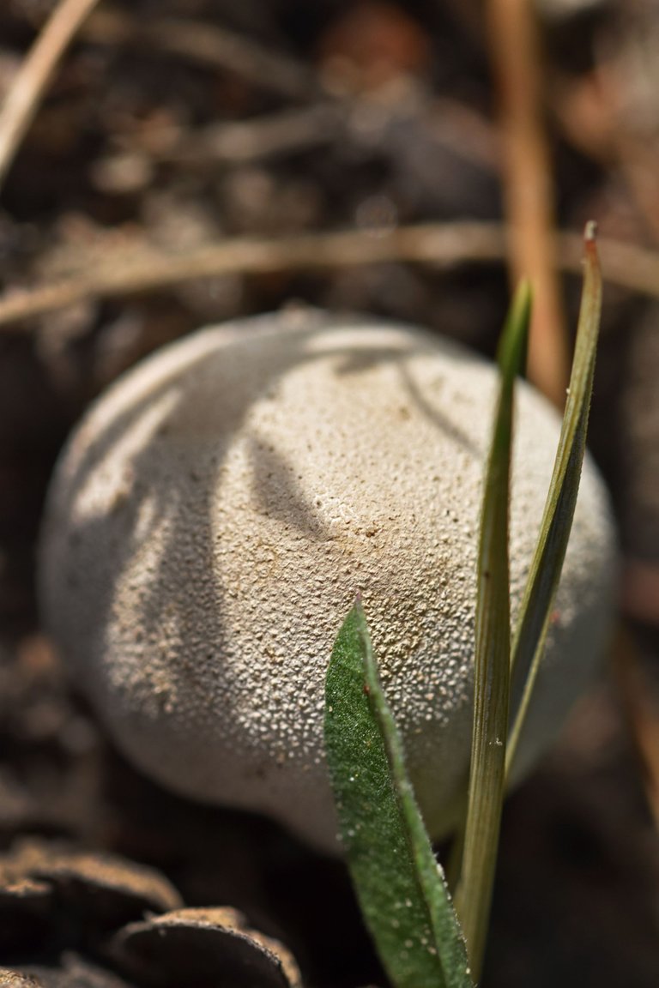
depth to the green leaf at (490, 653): 6.5 cm
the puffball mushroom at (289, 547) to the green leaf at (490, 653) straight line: 1.1 cm
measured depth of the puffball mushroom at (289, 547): 6.9 cm
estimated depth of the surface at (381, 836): 6.6 cm
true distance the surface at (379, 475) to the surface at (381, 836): 1.8 cm
